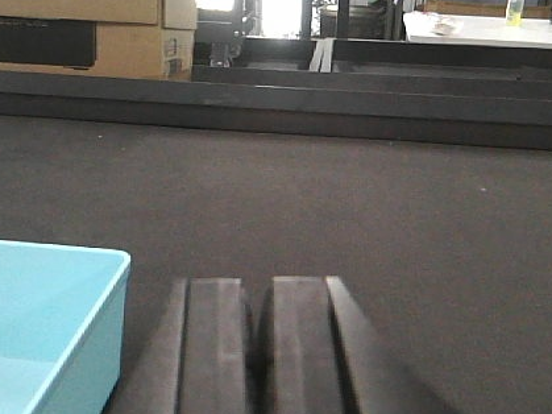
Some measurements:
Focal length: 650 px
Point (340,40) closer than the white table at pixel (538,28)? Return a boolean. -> true
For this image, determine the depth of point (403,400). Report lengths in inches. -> Close to 3.4 inches.
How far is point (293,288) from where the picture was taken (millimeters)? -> Its depth is about 109 millimeters.
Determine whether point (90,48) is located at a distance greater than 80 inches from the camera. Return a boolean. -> false
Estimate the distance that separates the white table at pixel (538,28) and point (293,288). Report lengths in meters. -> Approximately 2.440 meters.
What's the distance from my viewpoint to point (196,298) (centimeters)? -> About 10.7 centimeters.
